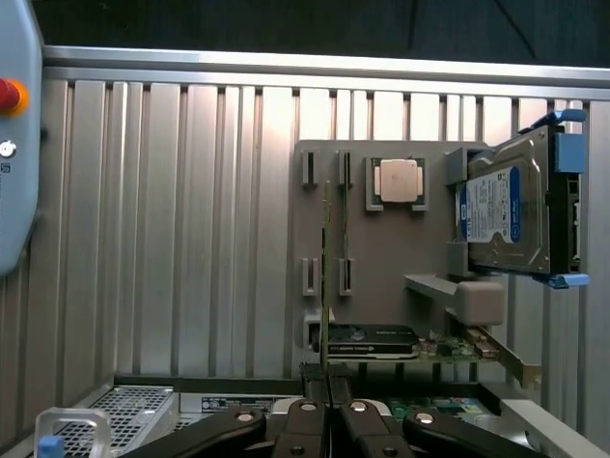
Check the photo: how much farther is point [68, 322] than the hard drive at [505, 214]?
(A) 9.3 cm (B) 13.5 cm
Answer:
A
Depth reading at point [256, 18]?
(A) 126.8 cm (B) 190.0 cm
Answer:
A
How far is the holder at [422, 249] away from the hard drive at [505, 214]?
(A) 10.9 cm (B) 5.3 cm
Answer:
A
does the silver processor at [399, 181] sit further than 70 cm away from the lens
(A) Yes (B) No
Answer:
B
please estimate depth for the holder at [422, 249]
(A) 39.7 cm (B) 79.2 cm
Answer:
A
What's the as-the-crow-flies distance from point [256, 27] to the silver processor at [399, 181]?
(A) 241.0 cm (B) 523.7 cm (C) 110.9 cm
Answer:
C
